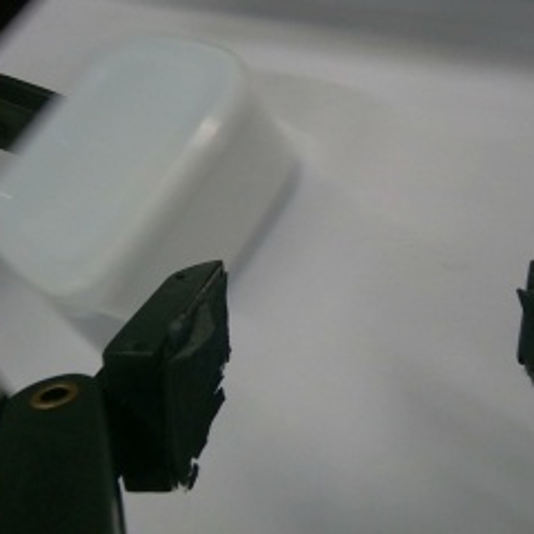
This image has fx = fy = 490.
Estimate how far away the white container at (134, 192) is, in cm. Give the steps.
Physical size: about 12.3 cm
Edges: (51, 297), (241, 64)
Size in the image = sqrt((241 - 51)^2 + (297 - 64)^2) = 301 px
Distance from the camera = focal length * physical size / size in the image = 490 * 12.3 / 301 = 20.0 cm
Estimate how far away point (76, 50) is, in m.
0.370
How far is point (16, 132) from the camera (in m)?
0.269
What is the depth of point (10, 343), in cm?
26.0
